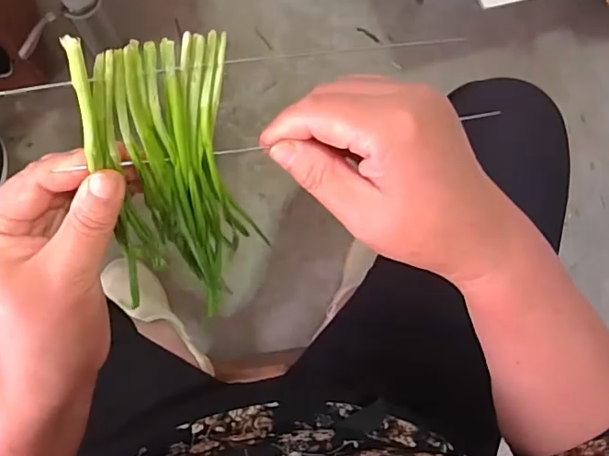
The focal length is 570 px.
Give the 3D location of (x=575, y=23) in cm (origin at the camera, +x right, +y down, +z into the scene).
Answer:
(62.1, -38.9, 107.3)

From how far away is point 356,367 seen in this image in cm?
50.8

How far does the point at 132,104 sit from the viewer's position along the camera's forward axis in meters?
0.214

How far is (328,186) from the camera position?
27.3cm

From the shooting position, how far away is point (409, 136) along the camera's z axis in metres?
0.250

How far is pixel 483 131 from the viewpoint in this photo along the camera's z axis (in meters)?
0.539

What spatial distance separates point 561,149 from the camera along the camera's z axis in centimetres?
53.4

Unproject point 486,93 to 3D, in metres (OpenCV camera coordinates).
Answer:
(0.191, -0.125, 0.546)

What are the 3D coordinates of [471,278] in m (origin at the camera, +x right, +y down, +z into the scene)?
(0.090, 0.028, 0.290)

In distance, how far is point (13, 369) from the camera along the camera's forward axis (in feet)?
0.807

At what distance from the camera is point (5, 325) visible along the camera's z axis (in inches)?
9.47

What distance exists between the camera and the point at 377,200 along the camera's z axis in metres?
0.266
